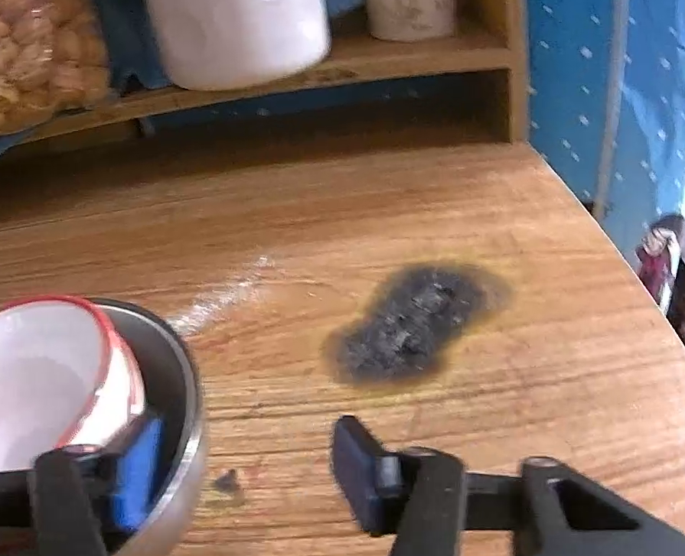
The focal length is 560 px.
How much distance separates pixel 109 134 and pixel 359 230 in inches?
12.23

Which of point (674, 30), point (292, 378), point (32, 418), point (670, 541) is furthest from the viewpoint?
point (674, 30)

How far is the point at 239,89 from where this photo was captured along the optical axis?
350mm

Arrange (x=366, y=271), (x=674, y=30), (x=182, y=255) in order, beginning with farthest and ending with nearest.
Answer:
(x=674, y=30) > (x=182, y=255) > (x=366, y=271)

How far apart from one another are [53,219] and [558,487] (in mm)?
391

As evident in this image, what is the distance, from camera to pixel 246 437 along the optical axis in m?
0.202

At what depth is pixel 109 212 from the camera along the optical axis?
371mm

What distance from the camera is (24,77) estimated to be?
0.310 metres

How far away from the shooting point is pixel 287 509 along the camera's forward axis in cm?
17.5

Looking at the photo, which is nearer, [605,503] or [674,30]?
[605,503]

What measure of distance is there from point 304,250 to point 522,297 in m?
0.118

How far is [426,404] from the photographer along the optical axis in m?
0.207

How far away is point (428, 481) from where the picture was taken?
0.085 metres

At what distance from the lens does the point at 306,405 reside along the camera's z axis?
21.2 centimetres

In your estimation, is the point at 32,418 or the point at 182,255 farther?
the point at 182,255

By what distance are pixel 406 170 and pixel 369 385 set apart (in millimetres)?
192

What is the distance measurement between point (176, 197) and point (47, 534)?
338 mm

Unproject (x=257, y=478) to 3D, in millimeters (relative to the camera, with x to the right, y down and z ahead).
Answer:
(-28, 69, 186)

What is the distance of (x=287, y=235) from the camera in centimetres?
31.8

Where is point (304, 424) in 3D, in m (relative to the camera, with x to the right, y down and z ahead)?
(-0.013, 0.054, 0.205)

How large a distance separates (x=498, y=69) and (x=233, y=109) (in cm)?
24.0

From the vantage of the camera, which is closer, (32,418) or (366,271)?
(32,418)

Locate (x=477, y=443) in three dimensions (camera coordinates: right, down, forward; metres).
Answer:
(0.049, 0.057, 0.189)
